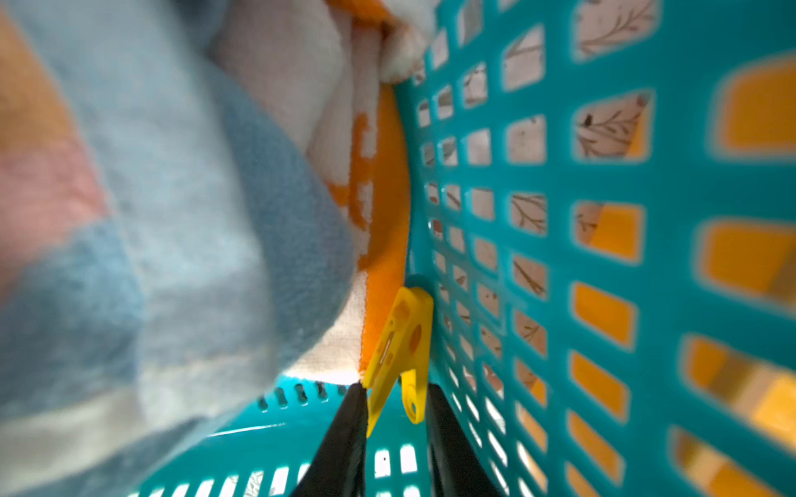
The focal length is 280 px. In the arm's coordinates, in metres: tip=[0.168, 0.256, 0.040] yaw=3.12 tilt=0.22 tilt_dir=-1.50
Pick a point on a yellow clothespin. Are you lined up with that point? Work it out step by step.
Yellow clothespin: at (402, 366)
Going straight down, the gripper lands at: (397, 385)
Gap right in the image ≈ 0.002 m
Gap up in the image ≈ 0.004 m
Image right, in the arm's axes = (cos(yaw), sin(yaw)) = (cos(3.12), sin(3.12)) = (-1.000, 0.022)
Image up, in the arm's axes = (-sin(yaw), cos(yaw)) = (-0.022, -1.000)
Move = gap right * image right + gap up * image up = 0.002 * (-1.000, 0.022) + 0.004 * (-0.022, -1.000) = (-0.002, -0.004) m
New position = tip + move = (0.168, 0.256) + (-0.002, -0.004) = (0.166, 0.252) m
Length of the move = sqrt((-0.002)^2 + (-0.004)^2) = 0.004 m
Lined up (within 0.02 m)? 0.004 < 0.02, so yes
